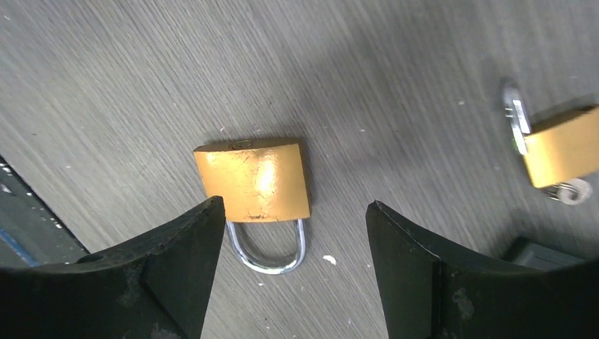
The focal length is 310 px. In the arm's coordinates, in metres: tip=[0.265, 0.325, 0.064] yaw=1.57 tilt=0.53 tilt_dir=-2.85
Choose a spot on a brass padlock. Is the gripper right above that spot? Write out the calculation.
Brass padlock: at (556, 145)
Where the gripper would land: (305, 178)
Offset right in the image ≈ 0.125 m
Offset up in the image ≈ 0.027 m
Image right, in the arm's axes = (cos(yaw), sin(yaw)) = (cos(1.57), sin(1.57)) = (0.001, 1.000)
Image up, in the arm's axes = (-sin(yaw), cos(yaw)) = (-1.000, 0.001)
Move = offset right * image right + offset up * image up = 0.125 * (0.001, 1.000) + 0.027 * (-1.000, 0.001) = (-0.027, 0.125) m
Goal = tip + move = (0.265, 0.325) + (-0.027, 0.125) = (0.238, 0.450) m
Distance to move = sqrt((-0.027)^2 + 0.125^2) = 0.128 m
Lined up (within 0.02 m)? 0.128 >= 0.02, so no
